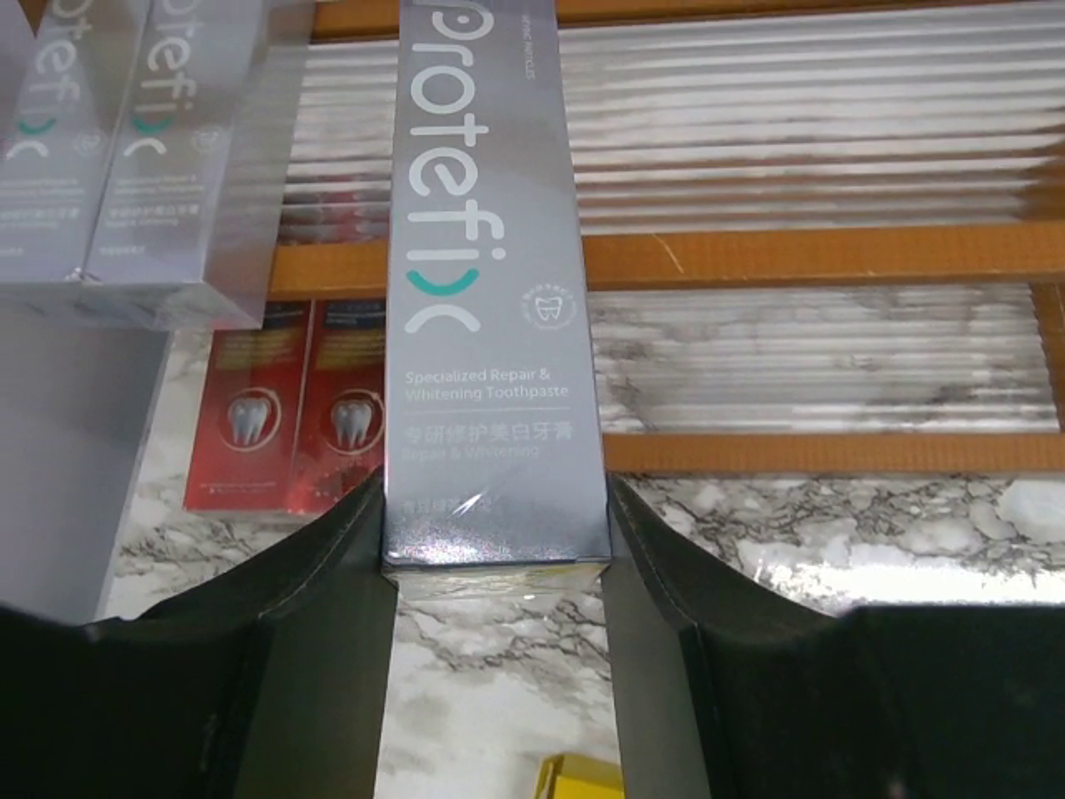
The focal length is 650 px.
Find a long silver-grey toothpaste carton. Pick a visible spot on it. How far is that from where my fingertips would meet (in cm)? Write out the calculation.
Where the fingertips would meet: pixel (508, 489), depth ≈ 14.9 cm
Long silver-grey toothpaste carton: pixel (493, 445), depth ≈ 12.4 cm
Ahead = object depth − fingertip depth = 12.4 − 14.9 = -2.5 cm
Right of the fingertips ≈ -0.2 cm
Down from the fingertips ≈ -1.2 cm
Total distance = √(ahead² + right² + down²) = √((-2.5)² + (-0.2)² + (-1.2)²) = 2.8 cm
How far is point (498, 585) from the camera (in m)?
0.134
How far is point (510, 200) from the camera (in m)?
0.147
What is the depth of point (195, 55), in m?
0.236
